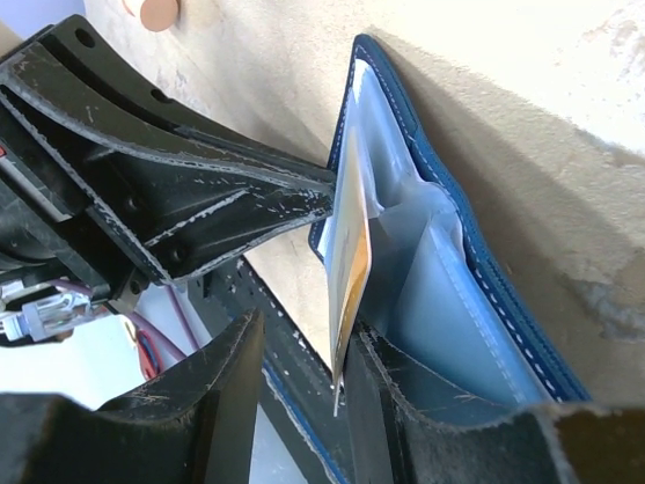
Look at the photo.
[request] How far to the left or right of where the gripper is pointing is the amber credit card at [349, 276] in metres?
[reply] Approximately 0.014 m right.
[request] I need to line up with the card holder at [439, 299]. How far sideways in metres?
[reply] Close to 0.035 m right.
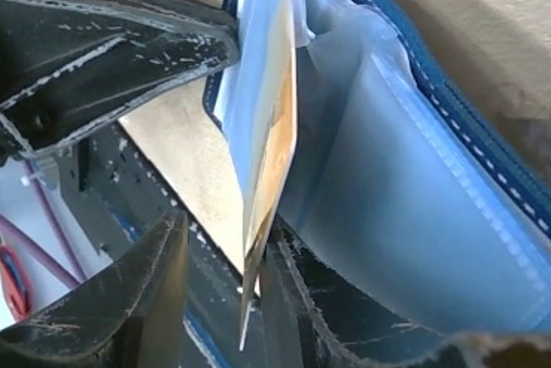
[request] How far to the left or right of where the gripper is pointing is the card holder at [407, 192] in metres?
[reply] Approximately 0.044 m right.
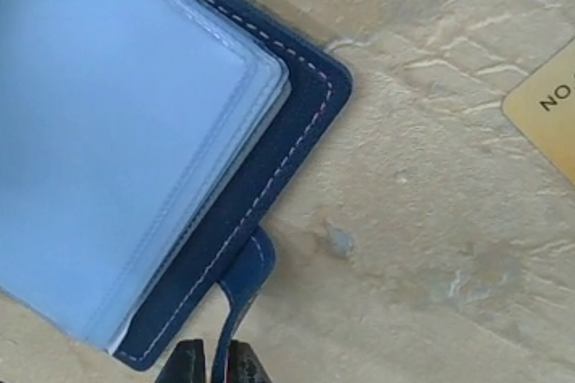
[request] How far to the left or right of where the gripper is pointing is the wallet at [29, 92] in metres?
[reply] Approximately 0.040 m left.
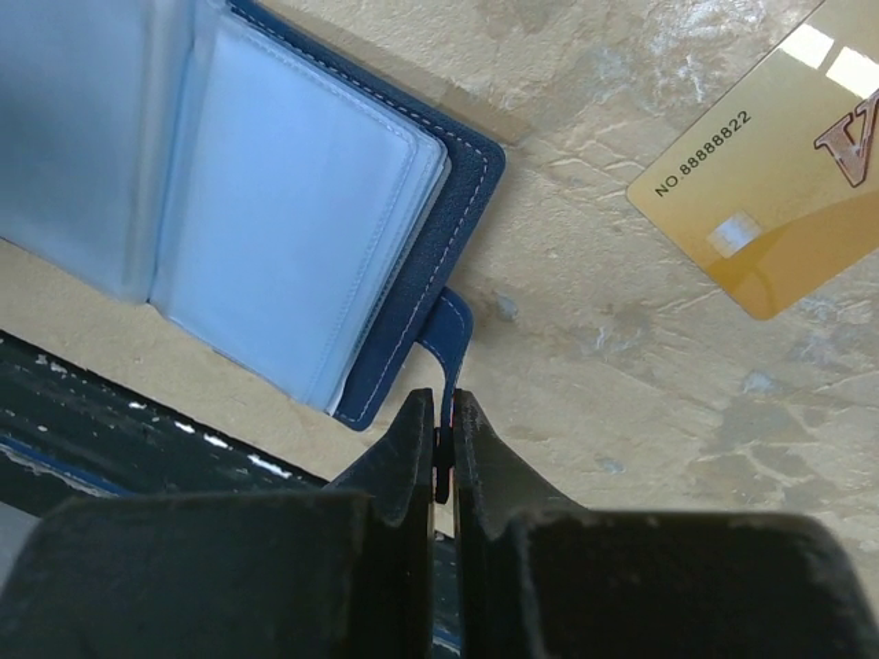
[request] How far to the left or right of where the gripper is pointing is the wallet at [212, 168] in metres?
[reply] Approximately 0.060 m left.
